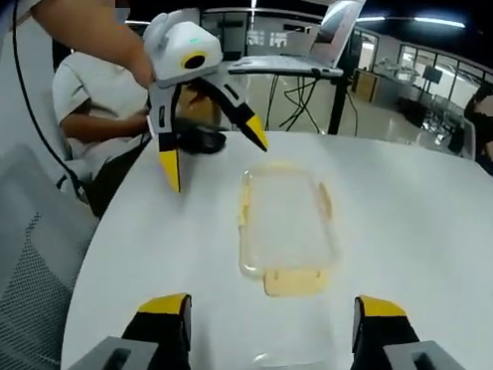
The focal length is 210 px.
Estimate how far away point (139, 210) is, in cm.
24.7
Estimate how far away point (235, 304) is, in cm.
17.2
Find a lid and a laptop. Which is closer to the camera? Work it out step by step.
Lid: pixel (283, 230), depth ≈ 24.4 cm
Laptop: pixel (335, 29), depth ≈ 40.0 cm
Depths: 24.4 < 40.0
Answer: lid
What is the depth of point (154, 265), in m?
0.191
